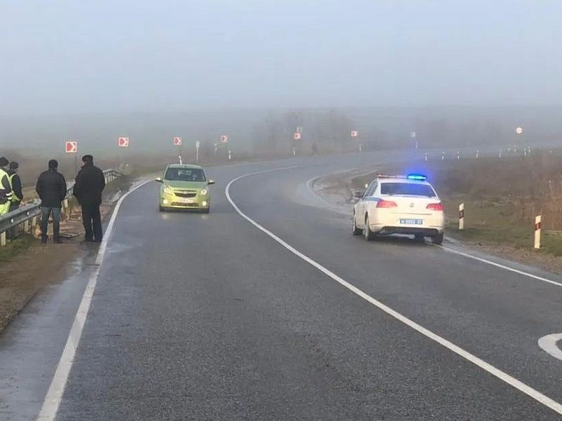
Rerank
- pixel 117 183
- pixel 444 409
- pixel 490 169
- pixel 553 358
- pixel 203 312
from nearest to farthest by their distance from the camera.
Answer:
pixel 444 409 < pixel 553 358 < pixel 203 312 < pixel 117 183 < pixel 490 169

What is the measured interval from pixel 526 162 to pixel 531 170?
7728 mm

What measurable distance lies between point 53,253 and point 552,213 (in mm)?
16501

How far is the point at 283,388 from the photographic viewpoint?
6508 millimetres

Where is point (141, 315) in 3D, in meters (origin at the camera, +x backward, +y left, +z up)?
(-9.51, 1.63, -1.23)

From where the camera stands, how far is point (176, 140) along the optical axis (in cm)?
6296

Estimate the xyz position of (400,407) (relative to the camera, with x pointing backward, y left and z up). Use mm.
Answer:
(-6024, -883, -1453)

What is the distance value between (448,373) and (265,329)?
242 cm

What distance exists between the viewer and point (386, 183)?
19.9 metres

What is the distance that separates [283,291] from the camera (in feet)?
37.7

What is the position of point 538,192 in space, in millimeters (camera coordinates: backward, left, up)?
(-38420, -12092, 830)

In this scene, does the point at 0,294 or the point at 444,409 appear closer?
the point at 444,409

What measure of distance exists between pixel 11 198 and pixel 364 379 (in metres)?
12.1

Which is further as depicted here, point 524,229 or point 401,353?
point 524,229

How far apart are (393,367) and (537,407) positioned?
4.90 ft

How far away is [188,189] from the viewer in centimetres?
2693

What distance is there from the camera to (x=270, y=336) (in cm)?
850

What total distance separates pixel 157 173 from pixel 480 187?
21.6 metres

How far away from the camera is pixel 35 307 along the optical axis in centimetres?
1008

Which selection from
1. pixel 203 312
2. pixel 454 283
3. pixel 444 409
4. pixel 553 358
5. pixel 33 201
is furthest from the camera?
pixel 33 201

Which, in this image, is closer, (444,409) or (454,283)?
(444,409)

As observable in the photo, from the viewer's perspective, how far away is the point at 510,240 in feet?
69.0

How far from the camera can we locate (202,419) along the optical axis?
18.5 feet
